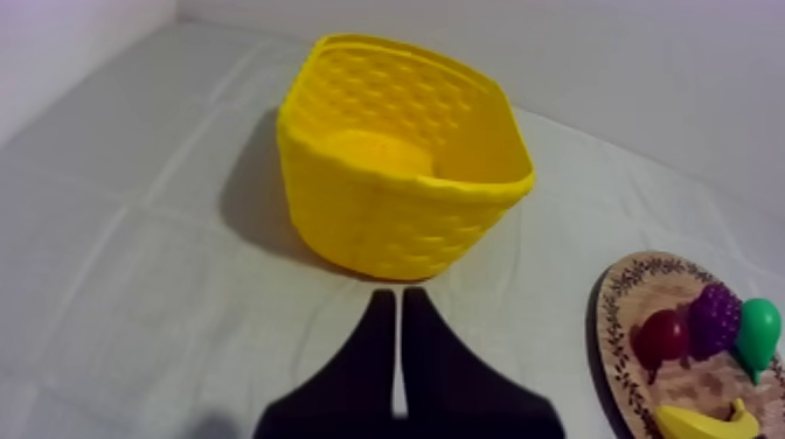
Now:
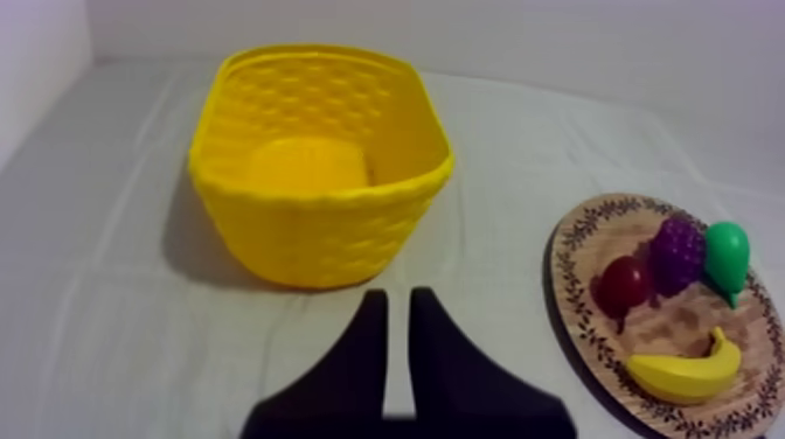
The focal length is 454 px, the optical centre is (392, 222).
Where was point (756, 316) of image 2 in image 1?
[774, 397]
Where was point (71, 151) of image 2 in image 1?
[142, 93]
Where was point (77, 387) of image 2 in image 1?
[99, 317]
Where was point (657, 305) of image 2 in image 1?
[687, 365]
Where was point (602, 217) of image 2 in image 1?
[648, 271]
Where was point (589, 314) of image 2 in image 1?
[625, 359]
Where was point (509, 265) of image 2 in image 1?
[557, 297]
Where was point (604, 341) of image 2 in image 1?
[636, 387]
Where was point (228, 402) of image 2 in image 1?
[258, 367]
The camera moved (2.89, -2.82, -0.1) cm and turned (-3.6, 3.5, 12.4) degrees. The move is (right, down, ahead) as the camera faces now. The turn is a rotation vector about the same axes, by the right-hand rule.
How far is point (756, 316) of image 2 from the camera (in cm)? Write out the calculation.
Same point in image 1: (774, 397)
Lens distortion: too large to triangulate
Depth: about 39.6 cm
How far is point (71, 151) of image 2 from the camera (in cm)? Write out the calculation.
Same point in image 1: (142, 93)
Lens distortion: too large to triangulate
Depth: about 45.7 cm
